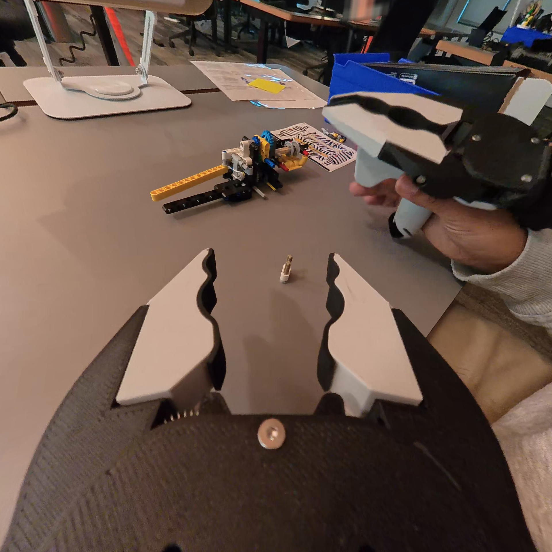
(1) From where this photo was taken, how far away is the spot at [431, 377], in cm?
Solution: 6.6 centimetres
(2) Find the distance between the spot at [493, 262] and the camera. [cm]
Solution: 22.2 centimetres
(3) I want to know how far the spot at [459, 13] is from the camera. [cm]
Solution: 476.5 centimetres
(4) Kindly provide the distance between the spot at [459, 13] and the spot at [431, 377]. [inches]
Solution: 318.6 inches
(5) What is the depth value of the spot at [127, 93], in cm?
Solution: 40.0 centimetres
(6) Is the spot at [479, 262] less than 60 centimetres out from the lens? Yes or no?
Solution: Yes
